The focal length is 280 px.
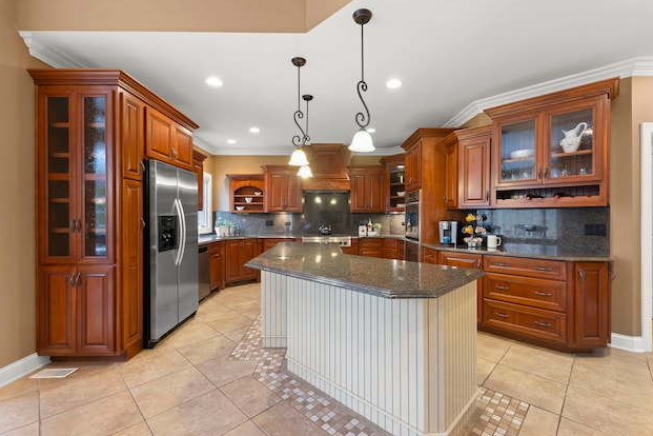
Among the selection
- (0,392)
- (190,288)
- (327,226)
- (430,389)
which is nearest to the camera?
(430,389)

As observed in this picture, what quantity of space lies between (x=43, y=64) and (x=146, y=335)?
8.45 feet

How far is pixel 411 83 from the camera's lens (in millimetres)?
3040

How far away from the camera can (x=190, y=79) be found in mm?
2961

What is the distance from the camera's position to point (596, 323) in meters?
2.56

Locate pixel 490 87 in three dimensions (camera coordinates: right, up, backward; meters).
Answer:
(1.83, 1.45, -3.14)

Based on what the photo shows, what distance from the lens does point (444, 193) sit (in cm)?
391

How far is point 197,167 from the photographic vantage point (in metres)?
4.85

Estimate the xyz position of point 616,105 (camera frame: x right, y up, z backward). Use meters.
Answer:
(2.83, 1.09, -2.75)

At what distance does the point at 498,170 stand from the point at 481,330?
5.98 ft

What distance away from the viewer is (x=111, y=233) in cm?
240

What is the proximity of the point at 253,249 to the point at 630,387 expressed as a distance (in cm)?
490

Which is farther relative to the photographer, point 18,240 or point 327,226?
point 327,226

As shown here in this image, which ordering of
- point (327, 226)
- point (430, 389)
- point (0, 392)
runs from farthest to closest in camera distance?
point (327, 226)
point (0, 392)
point (430, 389)

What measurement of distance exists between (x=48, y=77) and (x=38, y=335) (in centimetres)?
215

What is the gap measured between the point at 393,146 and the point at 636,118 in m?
3.53

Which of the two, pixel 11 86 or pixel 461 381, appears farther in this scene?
pixel 11 86

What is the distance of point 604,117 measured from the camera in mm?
2611

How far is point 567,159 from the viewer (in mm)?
2842

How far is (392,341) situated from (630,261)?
8.99 ft

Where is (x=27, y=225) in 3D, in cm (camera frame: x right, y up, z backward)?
(-245, -6, -230)

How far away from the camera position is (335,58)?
254 centimetres
